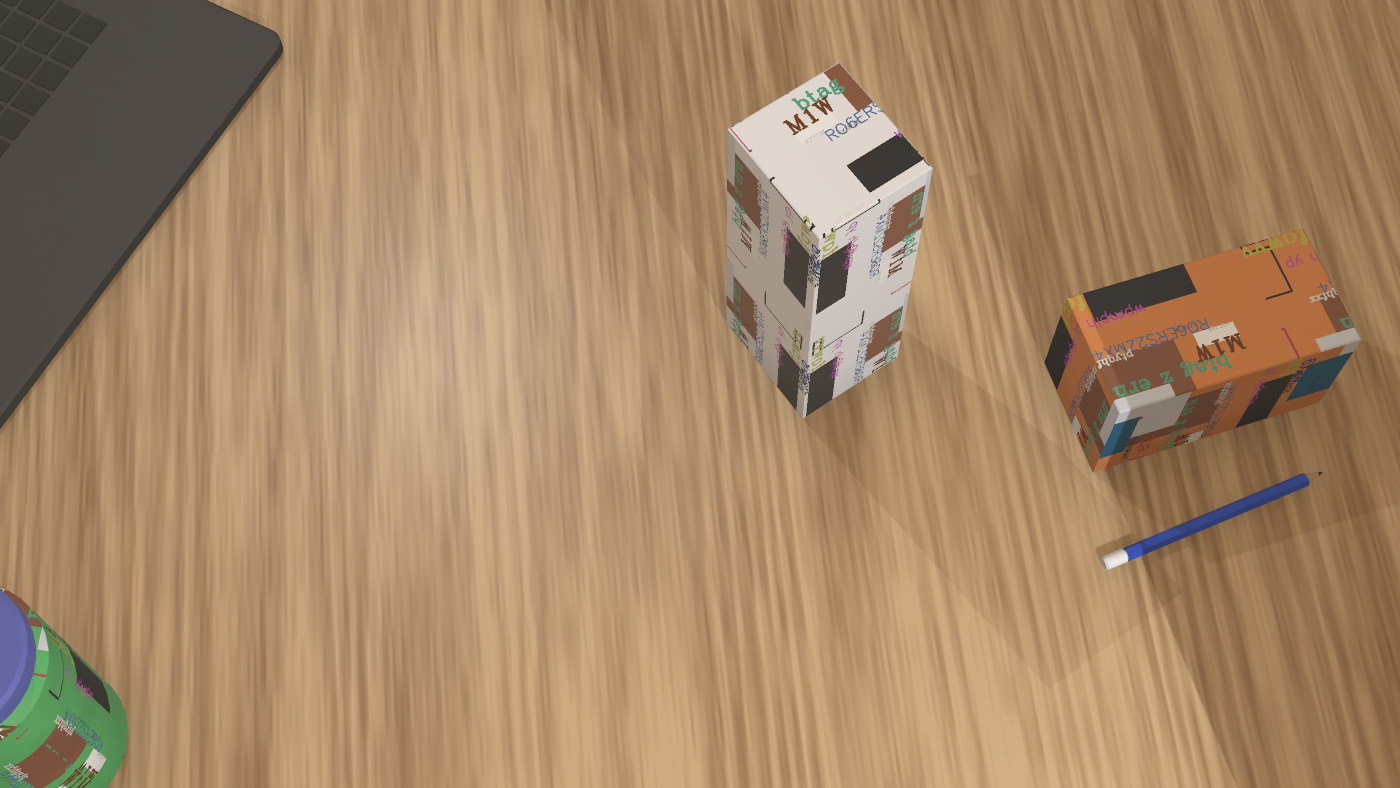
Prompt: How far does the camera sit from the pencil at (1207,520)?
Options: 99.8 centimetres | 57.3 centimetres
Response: 99.8 centimetres

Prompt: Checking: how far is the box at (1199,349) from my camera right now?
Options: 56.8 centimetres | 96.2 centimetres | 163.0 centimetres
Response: 96.2 centimetres

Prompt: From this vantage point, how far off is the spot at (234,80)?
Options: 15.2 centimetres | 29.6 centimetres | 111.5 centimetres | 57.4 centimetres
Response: 111.5 centimetres

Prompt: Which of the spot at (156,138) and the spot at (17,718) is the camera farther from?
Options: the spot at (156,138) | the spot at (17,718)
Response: the spot at (156,138)

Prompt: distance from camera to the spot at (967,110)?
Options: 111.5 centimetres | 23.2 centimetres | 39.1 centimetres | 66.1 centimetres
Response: 111.5 centimetres

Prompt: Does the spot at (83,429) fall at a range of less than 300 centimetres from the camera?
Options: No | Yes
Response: Yes

